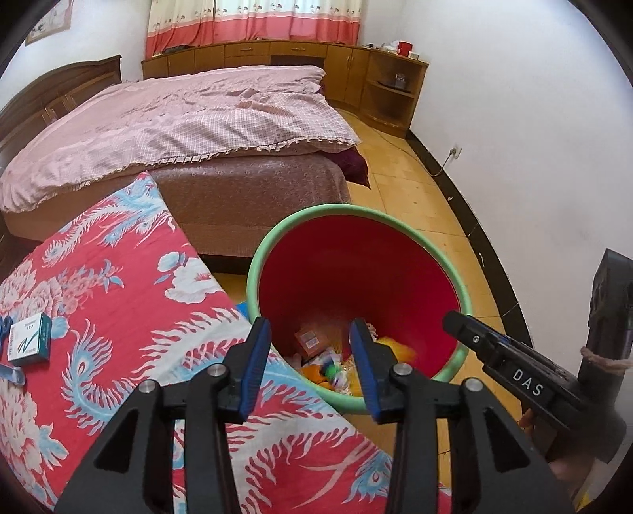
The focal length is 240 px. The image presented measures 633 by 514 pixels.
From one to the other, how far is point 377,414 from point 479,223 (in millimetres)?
1342

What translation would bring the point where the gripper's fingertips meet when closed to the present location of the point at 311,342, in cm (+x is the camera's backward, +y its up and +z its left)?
(-25.2, -9.6, 0.3)

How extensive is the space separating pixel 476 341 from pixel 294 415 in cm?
13.2

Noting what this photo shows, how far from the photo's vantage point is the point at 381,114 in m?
2.030

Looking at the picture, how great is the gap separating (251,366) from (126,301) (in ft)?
0.583

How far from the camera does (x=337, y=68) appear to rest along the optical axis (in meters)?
1.962

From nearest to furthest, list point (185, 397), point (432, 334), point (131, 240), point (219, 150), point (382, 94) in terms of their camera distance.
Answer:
point (185, 397) → point (131, 240) → point (432, 334) → point (219, 150) → point (382, 94)

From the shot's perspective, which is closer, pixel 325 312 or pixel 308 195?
pixel 325 312

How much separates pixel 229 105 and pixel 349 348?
2.661ft

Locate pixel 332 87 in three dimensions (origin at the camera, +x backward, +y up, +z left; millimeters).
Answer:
(-2134, 1881, -211)

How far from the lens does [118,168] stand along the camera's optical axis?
49.0 centimetres

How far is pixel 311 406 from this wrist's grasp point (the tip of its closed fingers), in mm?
65

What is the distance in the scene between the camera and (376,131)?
6.492ft

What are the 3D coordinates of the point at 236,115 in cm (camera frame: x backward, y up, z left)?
(-53.8, 38.8, 20.3)

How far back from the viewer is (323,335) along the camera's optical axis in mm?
391

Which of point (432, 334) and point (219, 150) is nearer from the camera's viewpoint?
point (432, 334)

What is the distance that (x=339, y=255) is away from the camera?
13.60 inches

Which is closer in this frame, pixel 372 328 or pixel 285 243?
pixel 285 243

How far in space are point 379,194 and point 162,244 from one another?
1242 mm

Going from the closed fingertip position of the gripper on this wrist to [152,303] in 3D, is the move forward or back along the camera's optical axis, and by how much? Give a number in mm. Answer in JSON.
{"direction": "forward", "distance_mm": 49}

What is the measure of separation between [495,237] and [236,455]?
4.183ft

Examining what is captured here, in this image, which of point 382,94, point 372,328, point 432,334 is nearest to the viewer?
point 432,334

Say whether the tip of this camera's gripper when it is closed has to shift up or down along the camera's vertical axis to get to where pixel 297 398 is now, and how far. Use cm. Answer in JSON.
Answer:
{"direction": "down", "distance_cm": 5.9}

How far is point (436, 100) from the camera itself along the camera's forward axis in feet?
4.461

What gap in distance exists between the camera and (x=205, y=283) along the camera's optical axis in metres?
0.199

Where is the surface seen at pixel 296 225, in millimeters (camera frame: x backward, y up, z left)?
(-281, 42, 20)

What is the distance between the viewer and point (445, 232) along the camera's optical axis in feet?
3.790
